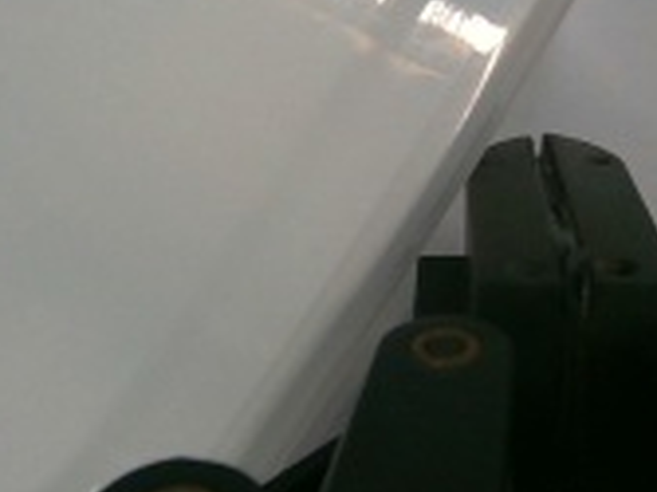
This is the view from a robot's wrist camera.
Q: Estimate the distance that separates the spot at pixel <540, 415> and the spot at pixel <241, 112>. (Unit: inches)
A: 3.9
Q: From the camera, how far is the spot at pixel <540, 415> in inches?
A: 3.1
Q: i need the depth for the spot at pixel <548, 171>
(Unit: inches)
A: 4.4
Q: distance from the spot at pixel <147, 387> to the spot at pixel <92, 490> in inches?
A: 0.7
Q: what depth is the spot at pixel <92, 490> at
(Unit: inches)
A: 5.8
